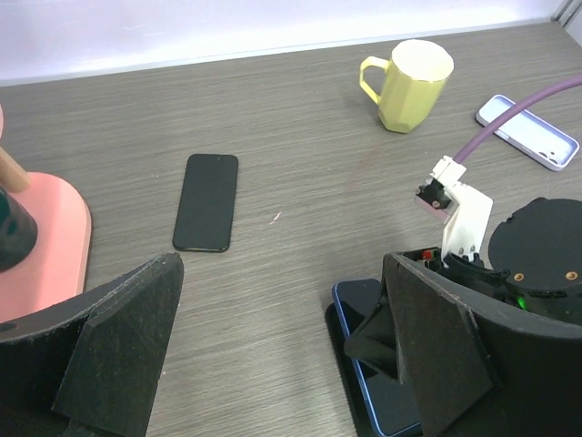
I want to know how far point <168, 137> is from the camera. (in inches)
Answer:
20.7 in
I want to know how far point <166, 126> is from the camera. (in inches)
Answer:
21.1 in
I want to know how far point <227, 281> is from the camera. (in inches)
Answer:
16.6 in
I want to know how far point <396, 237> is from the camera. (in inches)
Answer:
18.3 in
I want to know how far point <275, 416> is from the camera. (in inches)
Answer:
14.0 in
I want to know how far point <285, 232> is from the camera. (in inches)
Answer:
18.0 in
